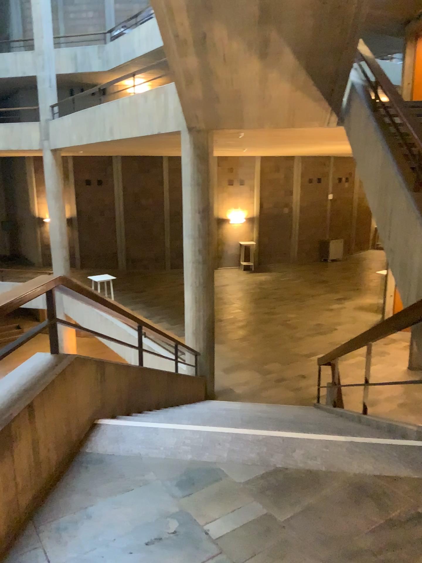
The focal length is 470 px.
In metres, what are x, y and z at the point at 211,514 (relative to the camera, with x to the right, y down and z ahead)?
(0.00, 1.06, 2.07)

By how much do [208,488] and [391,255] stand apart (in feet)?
9.77

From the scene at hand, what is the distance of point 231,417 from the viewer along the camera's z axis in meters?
3.70

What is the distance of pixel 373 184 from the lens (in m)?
4.31

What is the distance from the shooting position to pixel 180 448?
8.42ft

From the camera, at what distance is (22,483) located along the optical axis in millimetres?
1987

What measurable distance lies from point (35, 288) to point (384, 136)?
11.7 feet

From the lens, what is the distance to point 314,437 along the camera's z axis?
269cm

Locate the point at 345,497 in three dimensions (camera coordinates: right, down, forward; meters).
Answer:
(0.63, 1.04, 2.19)

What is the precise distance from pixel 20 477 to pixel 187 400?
9.43ft

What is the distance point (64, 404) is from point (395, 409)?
2288 millimetres

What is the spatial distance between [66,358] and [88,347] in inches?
25.2

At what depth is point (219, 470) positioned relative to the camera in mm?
2385

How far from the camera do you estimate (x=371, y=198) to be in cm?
433

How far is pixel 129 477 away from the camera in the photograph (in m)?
2.33

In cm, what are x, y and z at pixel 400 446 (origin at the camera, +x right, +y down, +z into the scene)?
(106, 95, 260)

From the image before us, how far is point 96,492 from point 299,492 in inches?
37.8

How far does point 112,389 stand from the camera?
3.18 m
